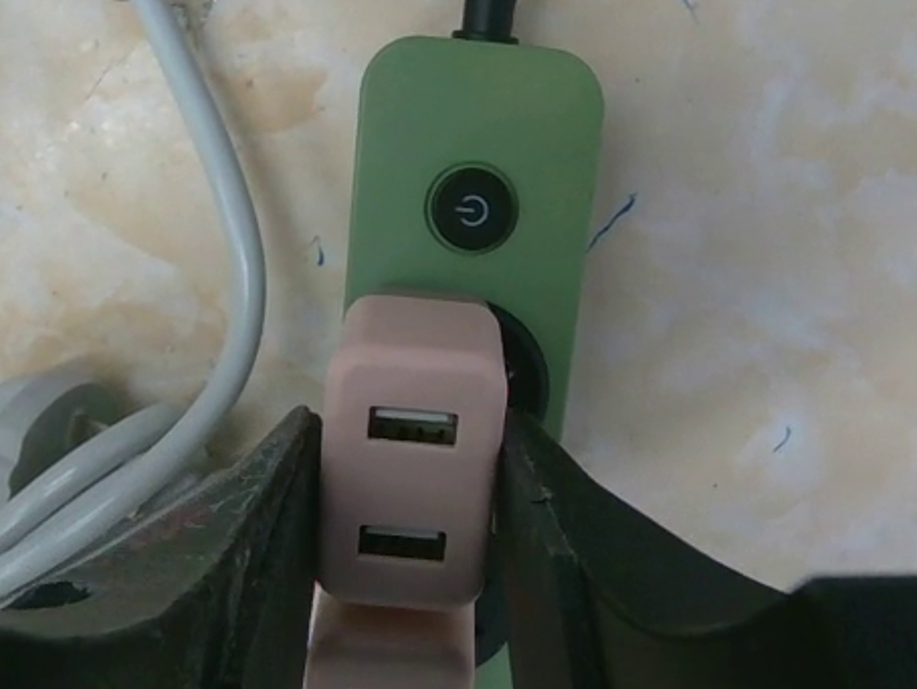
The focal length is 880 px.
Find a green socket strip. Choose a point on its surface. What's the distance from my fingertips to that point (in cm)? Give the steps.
Where the fingertips would meet: at (413, 424), depth ≈ 14.9 cm
Green socket strip: at (479, 136), depth ≈ 16.2 cm
Ahead = object depth - fingertip depth = 16.2 - 14.9 = 1.3 cm
Right of the fingertips ≈ 1.2 cm
Down from the fingertips ≈ -5.1 cm
Total distance = sqrt(ahead^2 + right^2 + down^2) = sqrt(1.3^2 + 1.2^2 + (-5.1)^2) = 5.4 cm
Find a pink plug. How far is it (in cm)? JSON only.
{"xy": [413, 489], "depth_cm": 12.5}
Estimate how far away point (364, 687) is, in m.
0.131
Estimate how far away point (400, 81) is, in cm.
16.0
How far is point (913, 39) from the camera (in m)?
0.188
